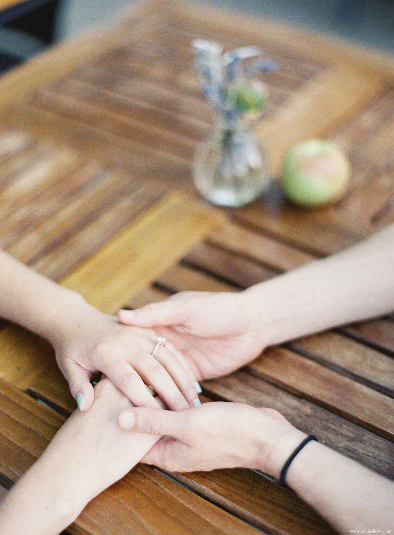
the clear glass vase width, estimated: 8.7 centimetres.
